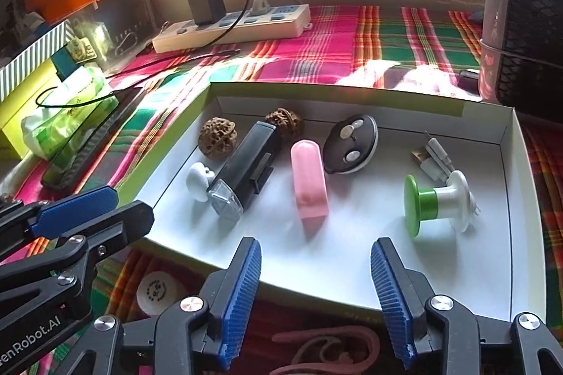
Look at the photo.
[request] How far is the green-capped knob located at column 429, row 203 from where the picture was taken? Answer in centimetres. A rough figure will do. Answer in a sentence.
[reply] The camera sees the green-capped knob located at column 429, row 203 at a depth of 15 cm.
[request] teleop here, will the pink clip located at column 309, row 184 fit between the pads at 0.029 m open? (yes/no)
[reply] Yes.
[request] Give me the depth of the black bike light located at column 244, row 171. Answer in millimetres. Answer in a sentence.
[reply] From the lens, the black bike light located at column 244, row 171 is about 180 mm away.
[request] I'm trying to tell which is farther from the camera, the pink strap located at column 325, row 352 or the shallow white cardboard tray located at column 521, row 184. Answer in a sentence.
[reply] Looking at the pink strap located at column 325, row 352 and the shallow white cardboard tray located at column 521, row 184, the one further back is the shallow white cardboard tray.
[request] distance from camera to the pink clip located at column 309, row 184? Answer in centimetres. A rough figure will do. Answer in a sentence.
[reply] The distance from the camera to the pink clip located at column 309, row 184 is 17 cm.
